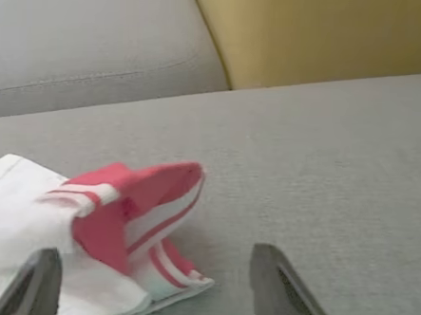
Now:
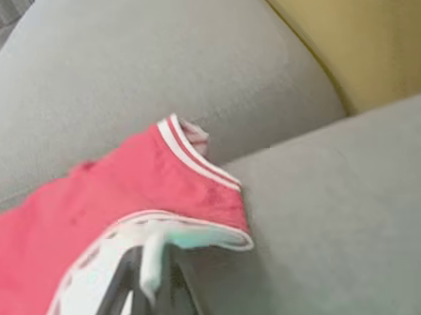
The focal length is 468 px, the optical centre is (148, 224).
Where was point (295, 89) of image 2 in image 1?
[197, 73]
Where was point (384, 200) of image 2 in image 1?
[215, 125]
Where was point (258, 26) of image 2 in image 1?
[185, 21]
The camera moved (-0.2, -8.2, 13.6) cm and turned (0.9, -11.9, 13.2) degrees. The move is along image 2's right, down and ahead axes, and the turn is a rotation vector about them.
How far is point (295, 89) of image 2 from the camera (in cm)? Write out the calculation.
In image 1: (197, 73)
Lens distortion: small
Without the rotation = (197, 73) rotated by (-0.9, 11.9, -13.2) degrees = (261, 57)
Shift in x = 261 - 295 = -34 px
Pixels from centre = 261 - 148 = 113 px
Depth = (focal length · move right - pixels from centre · move ahead) / shift = (468 · (-0.2) - 113 · 13.6) / (-34) = (-93.6 - 1536.8) / (-34) = -1630.4 / (-34) = 48.0 cm
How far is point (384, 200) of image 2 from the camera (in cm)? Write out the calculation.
In image 1: (215, 125)
Lens distortion: small
Without the rotation = (215, 125) rotated by (-0.9, 11.9, -13.2) degrees = (292, 103)
Shift in y = 103 - 200 = -97 px
Pixels from centre = 103 - 224 = -121 px
Depth = (focal length · move down - pixels from centre · move ahead) / shift = (468 · (-8.2) - (-121) · 13.6) / (-97) = (-3837.6 - (-1645.6)) / (-97) = -2192 / (-97) = 22.6 cm
